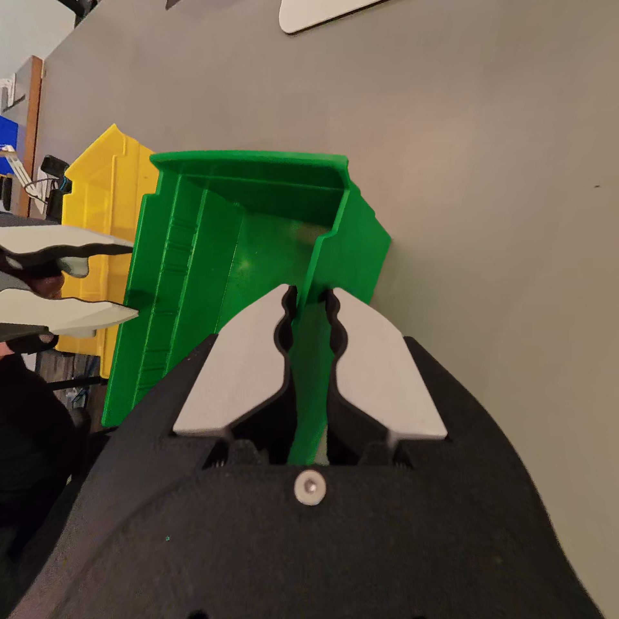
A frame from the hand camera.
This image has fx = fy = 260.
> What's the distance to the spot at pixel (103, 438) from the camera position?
23.9 in
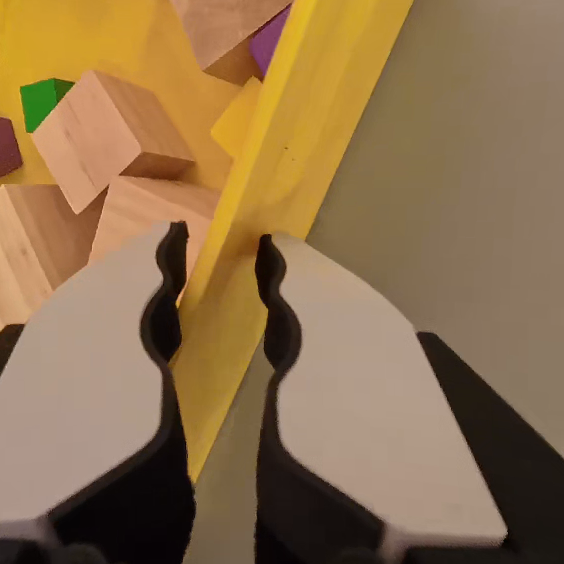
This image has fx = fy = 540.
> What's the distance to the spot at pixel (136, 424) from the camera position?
2.9 in
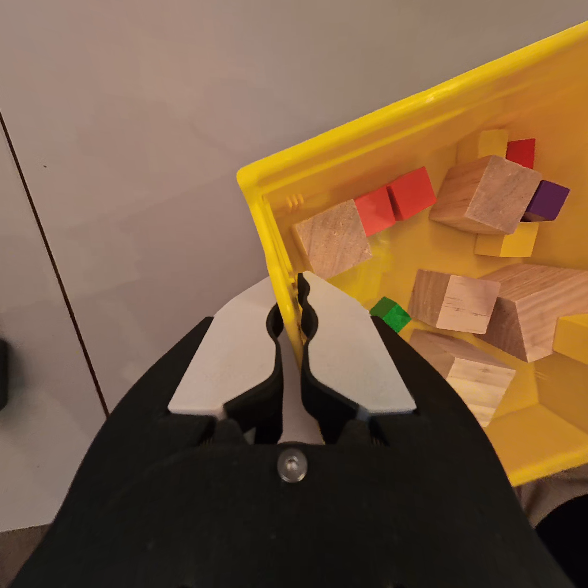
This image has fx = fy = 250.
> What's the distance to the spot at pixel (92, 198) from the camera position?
8.0 in
